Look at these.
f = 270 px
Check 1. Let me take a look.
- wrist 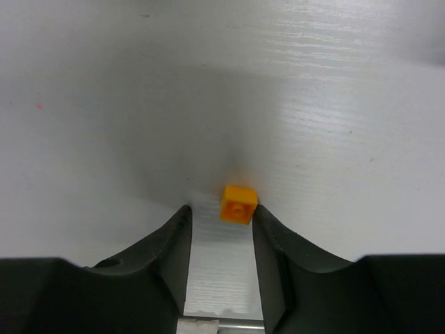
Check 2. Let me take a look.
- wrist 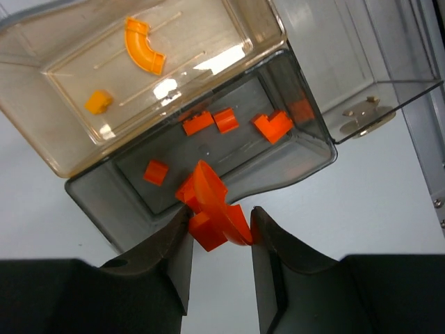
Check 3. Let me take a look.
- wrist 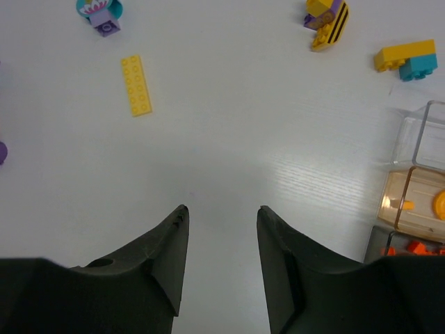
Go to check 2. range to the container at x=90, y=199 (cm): 18
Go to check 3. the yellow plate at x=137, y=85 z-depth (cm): 43
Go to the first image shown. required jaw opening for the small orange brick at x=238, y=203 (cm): 2
